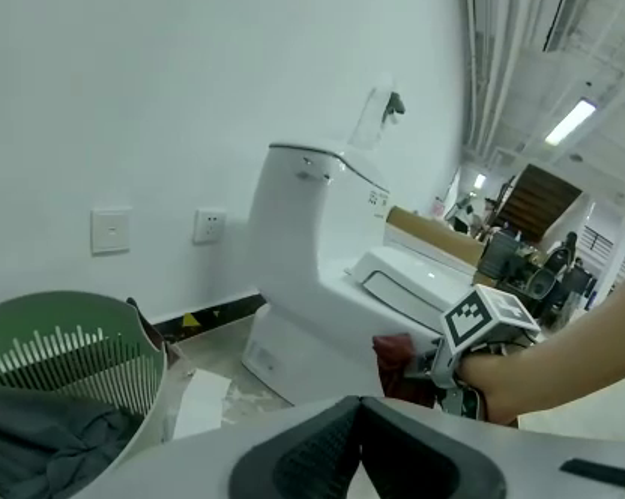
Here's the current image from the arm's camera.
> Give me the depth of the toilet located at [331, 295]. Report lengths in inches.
15.7
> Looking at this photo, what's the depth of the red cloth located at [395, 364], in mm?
299
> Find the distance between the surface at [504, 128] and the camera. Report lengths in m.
2.836
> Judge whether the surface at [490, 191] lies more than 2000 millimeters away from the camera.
Yes.
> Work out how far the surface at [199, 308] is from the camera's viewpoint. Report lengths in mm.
689
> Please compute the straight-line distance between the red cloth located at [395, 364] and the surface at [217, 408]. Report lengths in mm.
464
